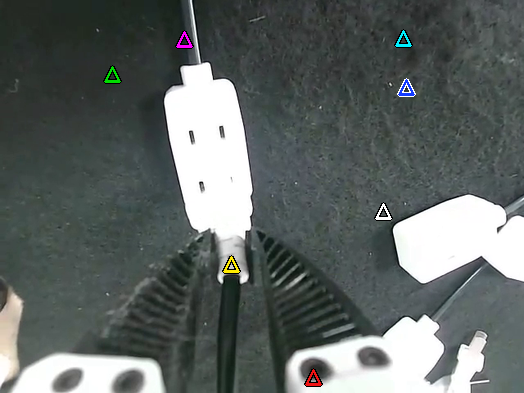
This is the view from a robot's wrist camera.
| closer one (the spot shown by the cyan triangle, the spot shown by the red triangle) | The spot shown by the red triangle. |
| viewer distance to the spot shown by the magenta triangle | 14.7 centimetres. |
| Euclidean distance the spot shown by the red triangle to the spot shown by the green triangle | 13.1 centimetres. |
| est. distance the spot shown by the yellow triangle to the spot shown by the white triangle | 10.0 centimetres. |
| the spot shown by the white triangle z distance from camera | 19.5 centimetres. |
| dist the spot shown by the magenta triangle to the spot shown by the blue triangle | 10.0 centimetres. |
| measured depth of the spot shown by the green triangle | 14.8 centimetres. |
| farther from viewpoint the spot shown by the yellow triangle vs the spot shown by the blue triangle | The spot shown by the blue triangle. |
